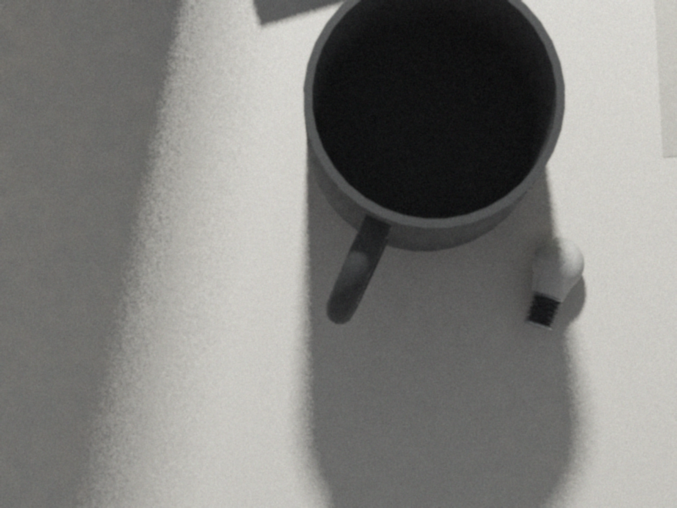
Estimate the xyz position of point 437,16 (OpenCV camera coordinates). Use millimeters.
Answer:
(36, -87, 978)

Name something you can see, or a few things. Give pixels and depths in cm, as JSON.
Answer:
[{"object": "bulb", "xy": [553, 279], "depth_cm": 98.0}]

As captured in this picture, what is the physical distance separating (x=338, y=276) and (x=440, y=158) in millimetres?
104

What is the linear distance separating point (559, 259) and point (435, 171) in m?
0.058

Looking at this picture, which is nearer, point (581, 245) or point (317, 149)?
point (317, 149)

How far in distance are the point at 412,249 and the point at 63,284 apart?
5.17 inches

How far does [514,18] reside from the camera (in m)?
0.912

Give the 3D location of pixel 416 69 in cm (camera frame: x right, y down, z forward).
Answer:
(2.9, -6.9, 99.8)

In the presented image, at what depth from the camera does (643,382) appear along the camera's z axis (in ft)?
3.261

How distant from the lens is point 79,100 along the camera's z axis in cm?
100.1

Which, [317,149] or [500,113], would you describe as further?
[500,113]

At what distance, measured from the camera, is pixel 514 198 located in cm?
88.9

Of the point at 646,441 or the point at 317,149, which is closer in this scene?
the point at 317,149

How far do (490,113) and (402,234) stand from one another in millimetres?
87

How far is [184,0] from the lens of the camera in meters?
1.004

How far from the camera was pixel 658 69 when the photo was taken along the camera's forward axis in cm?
100.2

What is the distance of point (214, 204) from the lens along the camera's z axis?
0.999 meters

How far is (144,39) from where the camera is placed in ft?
3.291
